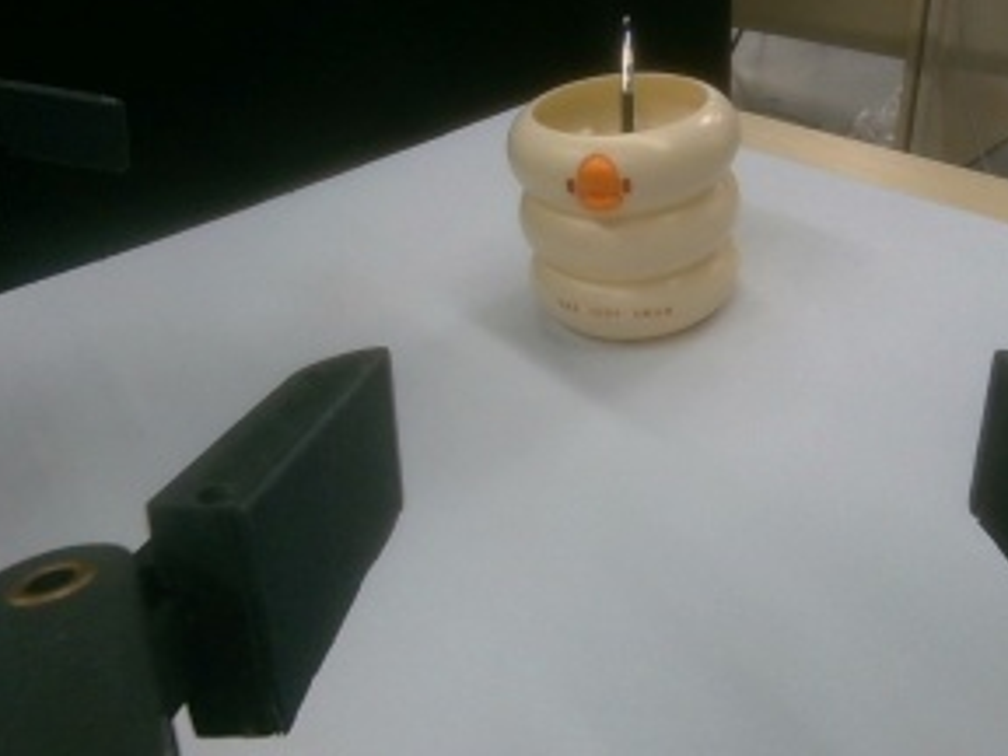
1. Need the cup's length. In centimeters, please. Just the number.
13.6
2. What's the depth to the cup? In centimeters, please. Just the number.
30.9
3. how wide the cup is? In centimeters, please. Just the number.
9.5
